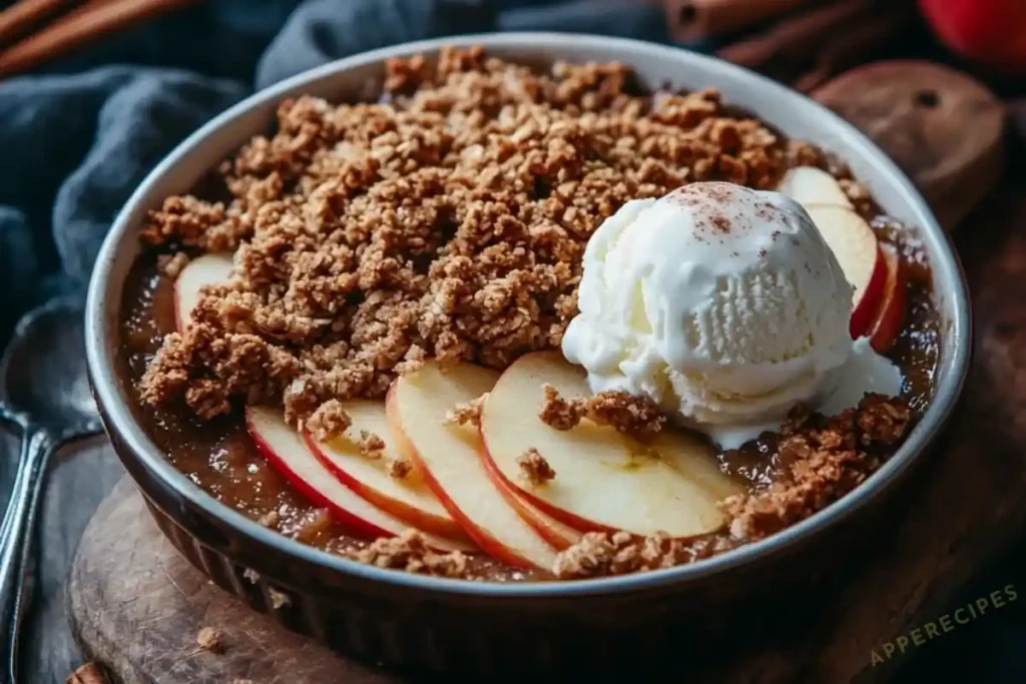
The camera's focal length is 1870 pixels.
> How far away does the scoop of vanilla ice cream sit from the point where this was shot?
~42.9 cm
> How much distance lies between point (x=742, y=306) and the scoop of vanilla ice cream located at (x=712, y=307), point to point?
~0.7 cm
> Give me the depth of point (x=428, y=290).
~46.9 cm
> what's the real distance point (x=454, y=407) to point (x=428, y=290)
~3.7 cm
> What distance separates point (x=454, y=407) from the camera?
~44.6 cm
